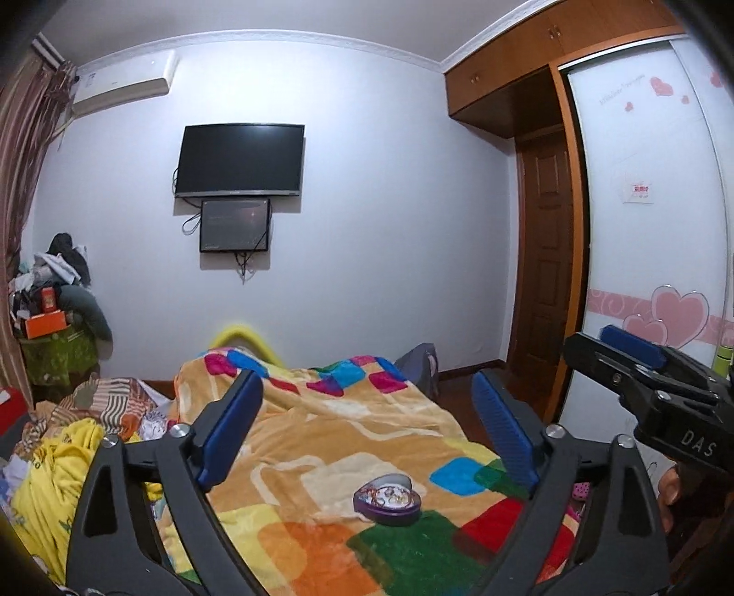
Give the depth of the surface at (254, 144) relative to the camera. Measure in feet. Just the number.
4.3
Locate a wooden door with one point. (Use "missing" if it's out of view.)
(546, 312)
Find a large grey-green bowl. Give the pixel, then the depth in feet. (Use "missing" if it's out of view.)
missing
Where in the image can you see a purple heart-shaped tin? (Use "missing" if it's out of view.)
(388, 499)
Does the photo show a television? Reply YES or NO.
YES.
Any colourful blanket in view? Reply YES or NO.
YES.
